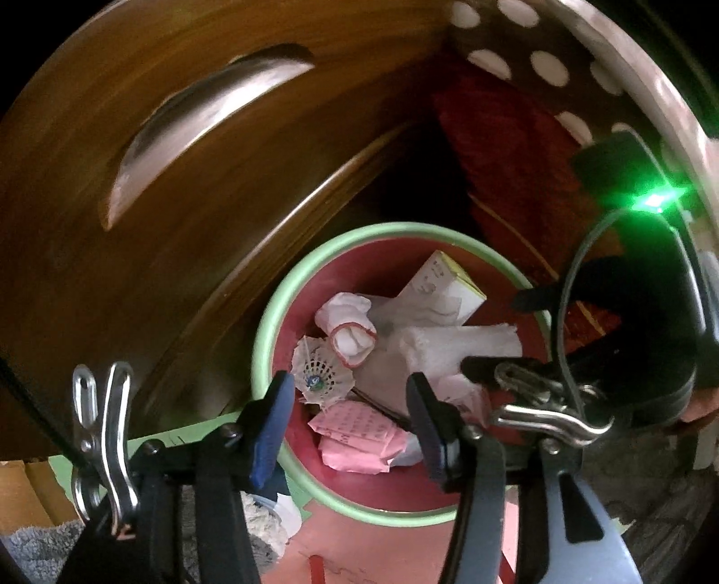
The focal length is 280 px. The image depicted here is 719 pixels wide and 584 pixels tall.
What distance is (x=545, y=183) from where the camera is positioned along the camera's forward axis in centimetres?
18.7

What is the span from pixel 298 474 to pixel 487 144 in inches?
11.94

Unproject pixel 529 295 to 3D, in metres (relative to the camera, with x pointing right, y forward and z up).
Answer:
(0.128, 0.165, 0.007)

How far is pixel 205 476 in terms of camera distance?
5.4 cm

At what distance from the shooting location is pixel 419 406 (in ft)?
0.32

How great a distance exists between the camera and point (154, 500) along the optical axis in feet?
0.15

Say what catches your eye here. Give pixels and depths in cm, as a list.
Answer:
- red bin (270, 324): 16.7 cm
- pink wrapper (356, 438): 19.0 cm

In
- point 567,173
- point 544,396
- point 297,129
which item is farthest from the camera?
point 567,173

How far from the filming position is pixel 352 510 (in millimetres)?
139

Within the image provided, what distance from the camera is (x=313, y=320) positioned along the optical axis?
22.7 cm

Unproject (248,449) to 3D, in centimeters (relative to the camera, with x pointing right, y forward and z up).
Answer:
(-2.9, 6.9, -4.2)

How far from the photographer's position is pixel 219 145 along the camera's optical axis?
0.08 metres

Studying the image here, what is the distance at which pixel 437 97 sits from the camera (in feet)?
0.61

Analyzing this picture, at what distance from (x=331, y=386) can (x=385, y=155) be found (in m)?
0.20

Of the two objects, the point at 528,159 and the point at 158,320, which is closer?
the point at 158,320

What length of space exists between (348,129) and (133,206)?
0.395 ft

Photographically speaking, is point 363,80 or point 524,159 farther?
point 524,159

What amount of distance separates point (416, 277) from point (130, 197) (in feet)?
0.69
